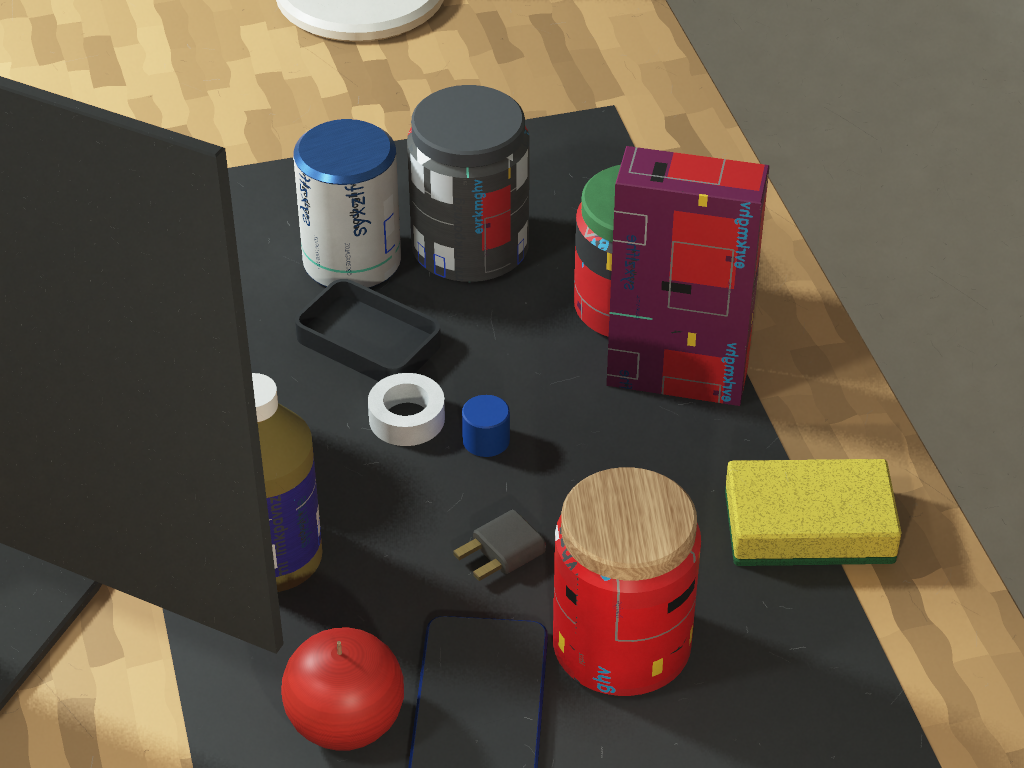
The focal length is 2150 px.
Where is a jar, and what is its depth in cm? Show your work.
Location: (469, 183)
Opposite edges: (468, 85), (468, 281)
Span in the image = 281 − 85 = 196 px
Physical span ≈ 14.4 cm
Depth = focal length × physical span ÷ span in the image = 2150 × 14.4 ÷ 196 = 158.0 cm
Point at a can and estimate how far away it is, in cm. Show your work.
Location: (348, 202)
Opposite edges: (343, 119), (350, 279)
Span in the image = √((350 − 343)² + (279 − 119)²) = 160 px
Physical span ≈ 11.7 cm
Depth = focal length × physical span ÷ span in the image = 2150 × 11.7 ÷ 160 = 157.2 cm
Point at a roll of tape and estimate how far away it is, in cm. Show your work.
Location: (411, 424)
Opposite edges: (368, 409), (444, 409)
Span in the image = 444 − 368 = 76 px
Physical span ≈ 5.3 cm
Depth = focal length × physical span ÷ span in the image = 2150 × 5.3 ÷ 76 = 149.9 cm
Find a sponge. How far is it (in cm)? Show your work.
Location: (812, 512)
Opposite edges: (728, 513), (896, 511)
Span in the image = √((896 − 728)² + (513 − 511)²) = 168 px
Physical span ≈ 11.0 cm
Depth = focal length × physical span ÷ span in the image = 2150 × 11.0 ÷ 168 = 140.8 cm
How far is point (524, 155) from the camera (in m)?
1.55
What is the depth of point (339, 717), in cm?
125.9
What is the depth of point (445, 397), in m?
1.52
